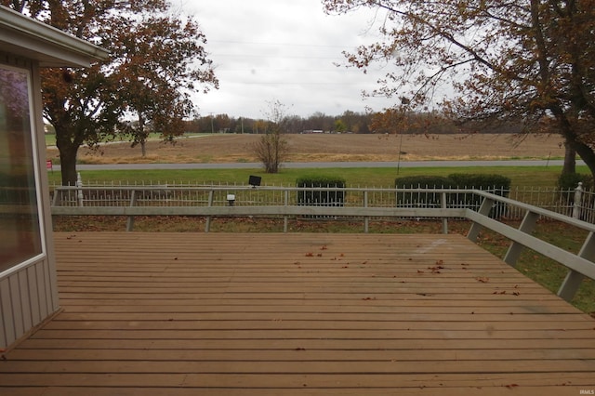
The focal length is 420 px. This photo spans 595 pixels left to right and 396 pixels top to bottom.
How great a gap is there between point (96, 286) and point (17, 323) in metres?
1.24

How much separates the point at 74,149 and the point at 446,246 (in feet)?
37.5

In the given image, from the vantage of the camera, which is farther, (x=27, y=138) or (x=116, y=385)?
(x=27, y=138)

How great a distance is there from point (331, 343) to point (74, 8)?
1218cm

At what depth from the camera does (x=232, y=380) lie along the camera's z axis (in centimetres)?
268

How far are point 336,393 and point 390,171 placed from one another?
2041 cm

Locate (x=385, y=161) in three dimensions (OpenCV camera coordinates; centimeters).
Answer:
(646, -270, 3114)

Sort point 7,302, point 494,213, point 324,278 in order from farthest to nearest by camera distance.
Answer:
point 494,213 > point 324,278 > point 7,302

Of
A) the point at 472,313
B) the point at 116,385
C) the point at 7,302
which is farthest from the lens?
the point at 472,313

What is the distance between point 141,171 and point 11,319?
20.1m

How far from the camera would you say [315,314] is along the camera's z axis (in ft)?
12.1

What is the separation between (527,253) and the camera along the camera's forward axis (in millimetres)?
8117

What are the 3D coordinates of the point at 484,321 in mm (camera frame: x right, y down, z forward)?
(1590, 1046, 3598)

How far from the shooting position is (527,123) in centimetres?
1059

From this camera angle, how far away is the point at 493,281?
467cm

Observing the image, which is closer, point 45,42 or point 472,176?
point 45,42

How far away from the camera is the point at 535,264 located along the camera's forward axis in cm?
738

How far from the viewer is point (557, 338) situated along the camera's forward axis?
10.7ft

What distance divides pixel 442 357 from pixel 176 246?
424 cm

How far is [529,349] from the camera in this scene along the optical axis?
3109mm

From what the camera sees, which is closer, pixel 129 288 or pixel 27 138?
pixel 27 138

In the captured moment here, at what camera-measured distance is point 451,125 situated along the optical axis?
36.4 ft

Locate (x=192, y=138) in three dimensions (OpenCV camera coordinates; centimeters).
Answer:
(-1589, -911, 6438)
